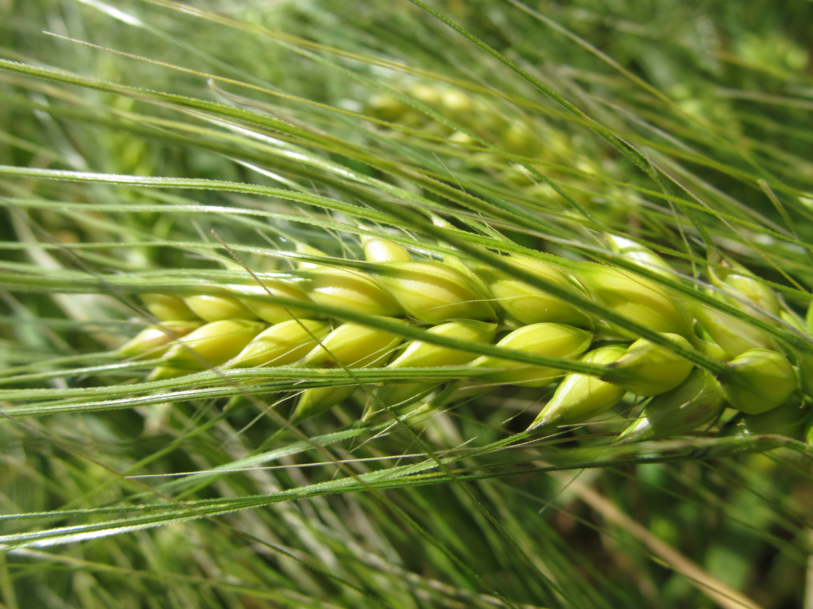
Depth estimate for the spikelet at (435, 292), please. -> approx. 4.9 cm
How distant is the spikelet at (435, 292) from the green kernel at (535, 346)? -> approx. 0.9 cm
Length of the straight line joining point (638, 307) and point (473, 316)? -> approx. 1.3 cm
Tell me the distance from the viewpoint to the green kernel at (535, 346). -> approx. 4.8 cm
